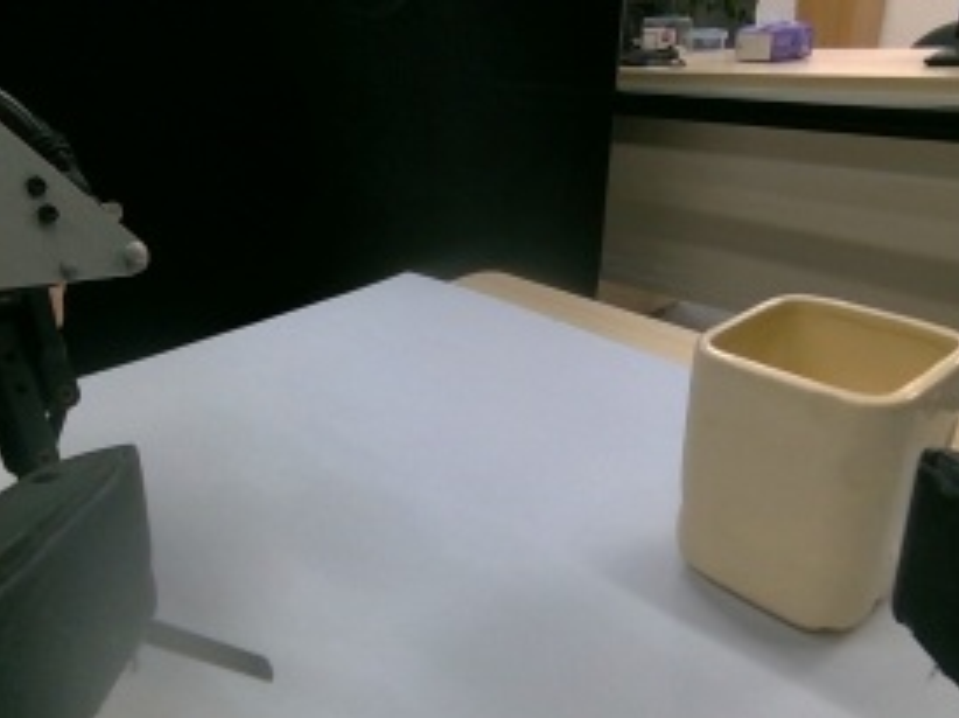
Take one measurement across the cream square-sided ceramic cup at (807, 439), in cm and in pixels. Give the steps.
Real size ~ 12.9 cm
Opposite edges: (754, 600), (852, 307)
Size in pixels = sqrt((852 - 754)**2 + (600 - 307)**2) = 309 px
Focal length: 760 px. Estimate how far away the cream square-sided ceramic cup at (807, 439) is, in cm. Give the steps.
Depth = focal length * real size / size in pixels = 760 * 12.9 / 309 = 31.7 cm
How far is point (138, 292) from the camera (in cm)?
84.9
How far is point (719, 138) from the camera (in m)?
1.512
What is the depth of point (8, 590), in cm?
6.1
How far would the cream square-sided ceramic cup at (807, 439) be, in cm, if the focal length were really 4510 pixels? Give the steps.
Depth = focal length * real size / size in pixels = 4510 * 12.9 / 309 = 188.3 cm
